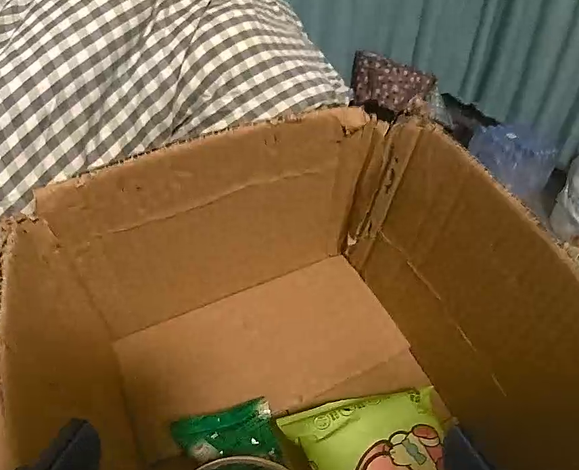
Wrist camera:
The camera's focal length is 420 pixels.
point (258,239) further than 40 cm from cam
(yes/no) no
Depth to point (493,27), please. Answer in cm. 175.4
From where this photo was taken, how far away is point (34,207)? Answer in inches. 7.6
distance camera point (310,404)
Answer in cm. 26.8
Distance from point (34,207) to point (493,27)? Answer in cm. 222.3
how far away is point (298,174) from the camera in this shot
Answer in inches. 10.8
